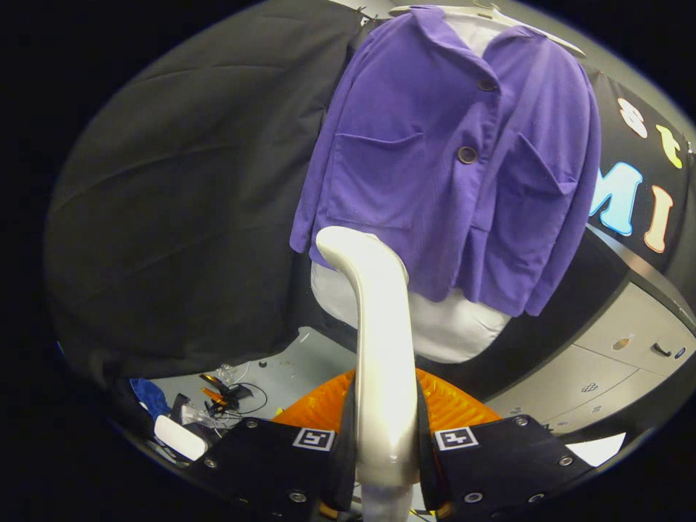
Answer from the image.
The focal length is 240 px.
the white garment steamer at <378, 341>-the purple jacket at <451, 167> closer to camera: the white garment steamer
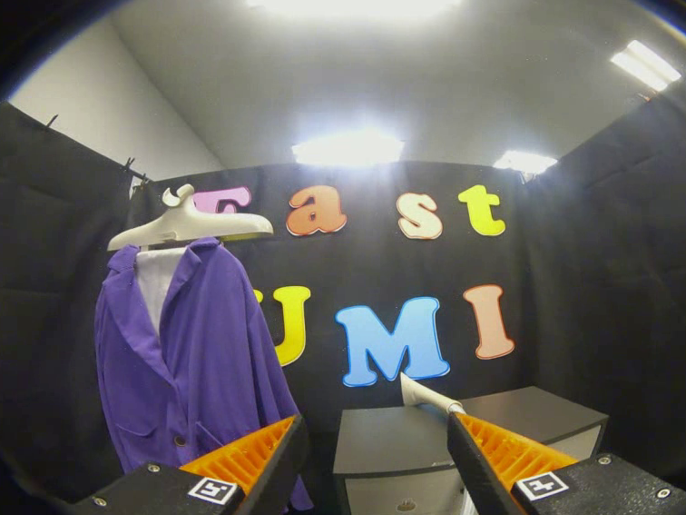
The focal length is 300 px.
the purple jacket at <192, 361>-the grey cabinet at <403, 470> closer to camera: the grey cabinet
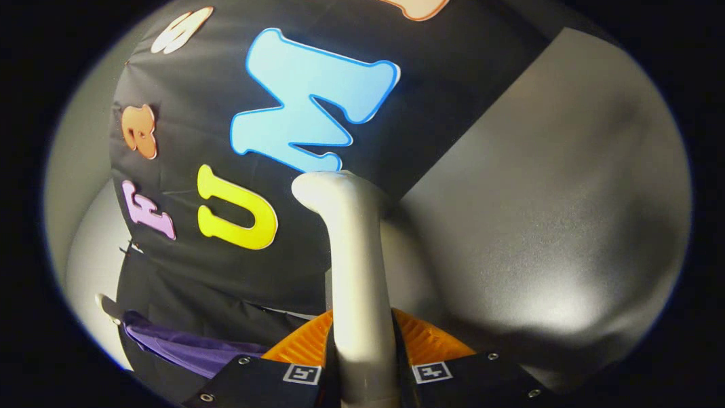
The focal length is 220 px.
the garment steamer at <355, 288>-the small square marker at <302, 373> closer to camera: the small square marker
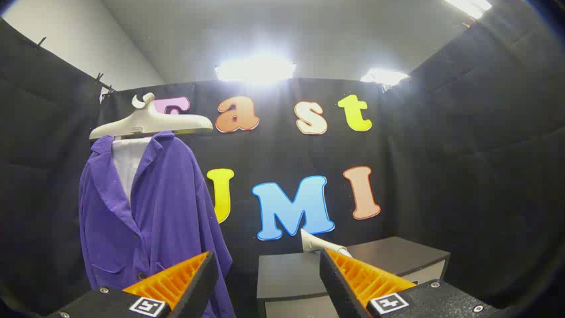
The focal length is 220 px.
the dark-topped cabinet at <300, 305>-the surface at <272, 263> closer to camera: the dark-topped cabinet at <300, 305>
